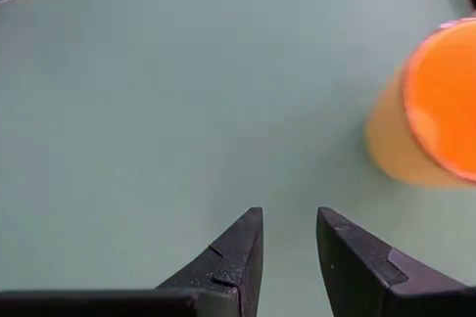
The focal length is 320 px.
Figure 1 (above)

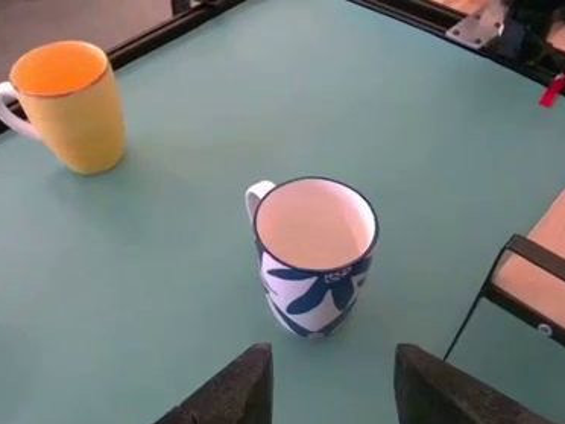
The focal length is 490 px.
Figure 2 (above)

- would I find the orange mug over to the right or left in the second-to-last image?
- right
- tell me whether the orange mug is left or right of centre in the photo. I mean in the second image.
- left
